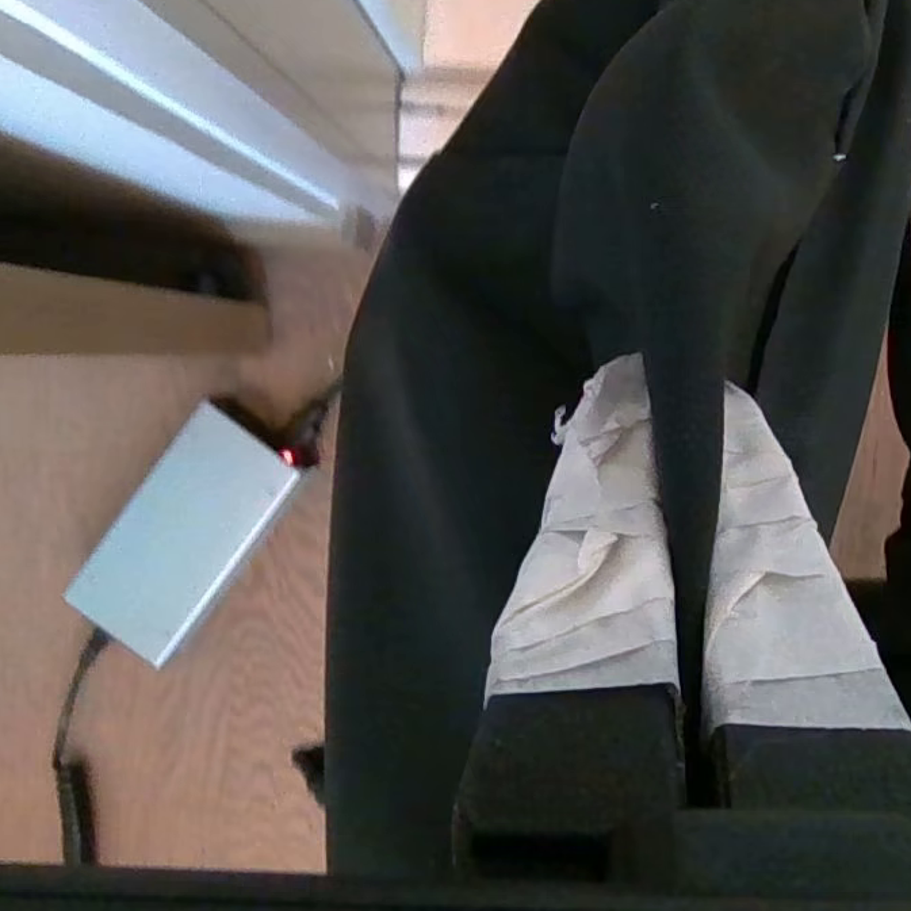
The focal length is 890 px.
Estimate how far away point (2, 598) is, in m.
0.778
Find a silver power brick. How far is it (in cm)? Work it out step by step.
Position in the image: (178, 532)
Edge pixels: (110, 637), (256, 436)
Size in pixels = √((256 - 110)² + (637 - 436)²) = 248 px
Physical size ≈ 21.1 cm
Distance from the camera = focal length · physical size / size in pixels = 890 · 21.1 / 248 = 75.7 cm
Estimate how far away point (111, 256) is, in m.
0.624
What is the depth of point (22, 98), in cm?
37.5
